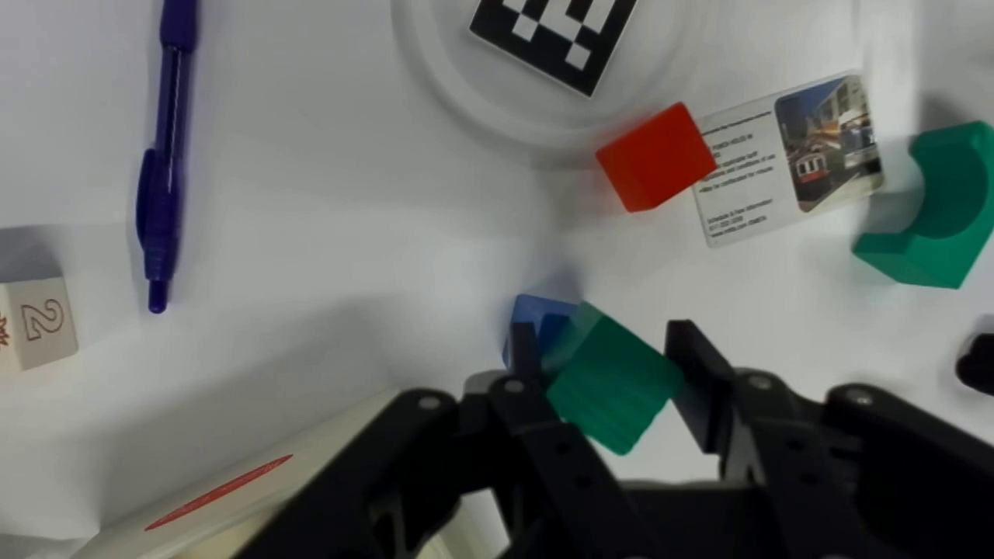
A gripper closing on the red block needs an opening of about 0.038 meters.
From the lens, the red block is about 0.208 meters away.
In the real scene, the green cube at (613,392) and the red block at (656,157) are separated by 0.098 meters, point to point.
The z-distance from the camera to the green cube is 0.150 meters.
